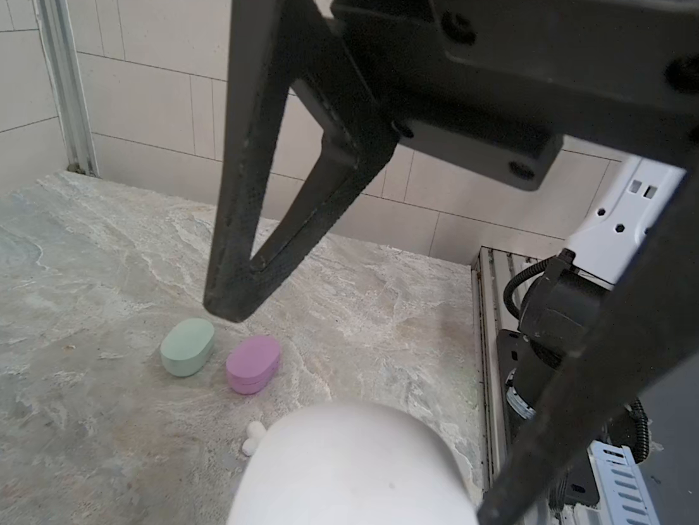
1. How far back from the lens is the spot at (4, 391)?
36.8 centimetres.
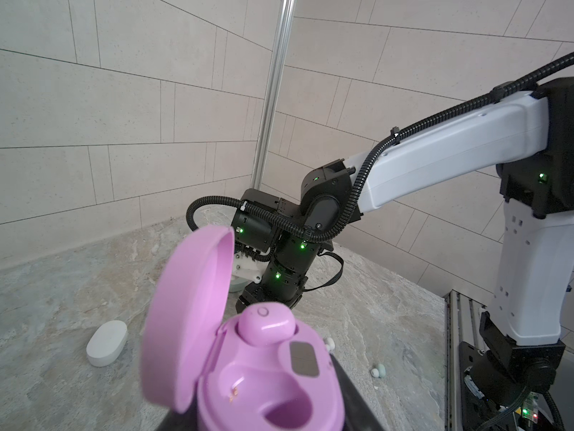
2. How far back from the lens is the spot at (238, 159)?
85.9 centimetres.
